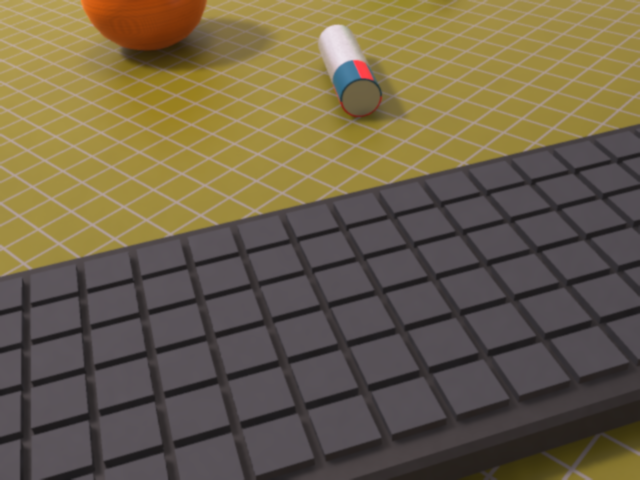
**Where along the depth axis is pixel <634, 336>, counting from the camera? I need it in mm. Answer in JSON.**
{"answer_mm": 230}

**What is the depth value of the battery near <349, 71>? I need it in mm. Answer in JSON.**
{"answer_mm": 380}

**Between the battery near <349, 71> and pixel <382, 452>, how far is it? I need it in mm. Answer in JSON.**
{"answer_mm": 222}

